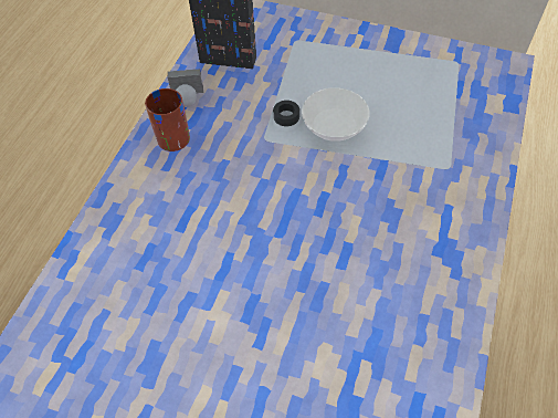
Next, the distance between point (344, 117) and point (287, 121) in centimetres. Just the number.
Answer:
11.1
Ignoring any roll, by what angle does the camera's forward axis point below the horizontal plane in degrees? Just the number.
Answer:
55
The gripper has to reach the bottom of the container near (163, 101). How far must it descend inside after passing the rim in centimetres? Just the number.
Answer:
8.9
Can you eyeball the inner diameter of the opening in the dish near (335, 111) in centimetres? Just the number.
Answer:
12.4
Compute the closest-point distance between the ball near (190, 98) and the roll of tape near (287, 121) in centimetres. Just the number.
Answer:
15.4
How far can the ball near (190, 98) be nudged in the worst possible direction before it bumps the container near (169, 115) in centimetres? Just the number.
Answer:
4.1
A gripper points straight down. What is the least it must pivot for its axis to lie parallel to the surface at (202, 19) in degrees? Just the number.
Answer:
0
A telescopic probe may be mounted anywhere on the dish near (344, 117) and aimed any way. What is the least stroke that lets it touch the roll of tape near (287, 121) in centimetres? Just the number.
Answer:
1.2
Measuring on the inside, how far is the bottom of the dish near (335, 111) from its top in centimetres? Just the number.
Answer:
3.3
